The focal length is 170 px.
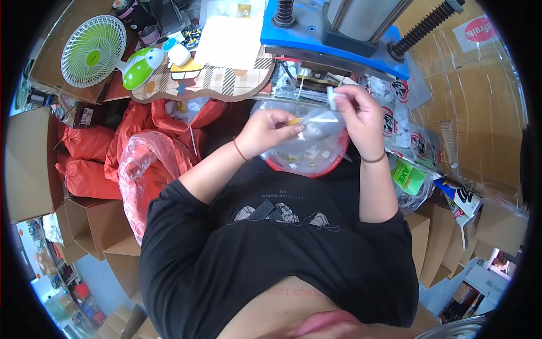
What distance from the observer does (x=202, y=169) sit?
316 mm

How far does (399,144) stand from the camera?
38.1 cm

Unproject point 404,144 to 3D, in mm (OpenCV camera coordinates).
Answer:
(376, -68, 374)

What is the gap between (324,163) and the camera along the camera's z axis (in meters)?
0.641

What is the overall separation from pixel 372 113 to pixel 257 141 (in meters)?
0.197

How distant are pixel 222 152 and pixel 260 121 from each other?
9.2cm

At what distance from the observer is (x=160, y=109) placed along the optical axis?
1.728ft

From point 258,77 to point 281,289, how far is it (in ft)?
1.490

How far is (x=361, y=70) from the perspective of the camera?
0.828 feet

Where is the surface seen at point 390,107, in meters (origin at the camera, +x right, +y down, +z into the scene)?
(0.343, -0.175, 0.385)

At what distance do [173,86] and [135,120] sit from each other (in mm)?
347

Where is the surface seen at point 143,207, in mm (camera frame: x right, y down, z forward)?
(-384, 118, 412)

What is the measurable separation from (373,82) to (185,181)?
52.4 centimetres

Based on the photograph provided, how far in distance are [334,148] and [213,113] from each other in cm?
44.4

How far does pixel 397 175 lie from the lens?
1.438 ft

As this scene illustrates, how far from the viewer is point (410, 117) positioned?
0.305 metres

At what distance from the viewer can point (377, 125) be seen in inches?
9.09

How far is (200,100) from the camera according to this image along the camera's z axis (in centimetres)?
56.5
